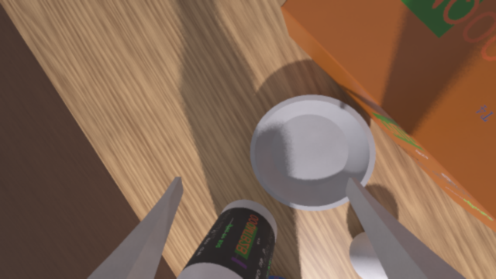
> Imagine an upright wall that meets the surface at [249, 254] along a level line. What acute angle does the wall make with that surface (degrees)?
0 deg.
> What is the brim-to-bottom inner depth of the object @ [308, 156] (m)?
0.015 metres.
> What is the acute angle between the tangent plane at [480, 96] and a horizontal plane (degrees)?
0 deg.
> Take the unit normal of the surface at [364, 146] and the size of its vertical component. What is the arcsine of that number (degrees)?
33 deg.
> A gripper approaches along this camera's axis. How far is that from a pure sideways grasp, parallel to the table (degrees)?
71 deg.
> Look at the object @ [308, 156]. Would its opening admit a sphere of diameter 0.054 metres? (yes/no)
Yes.
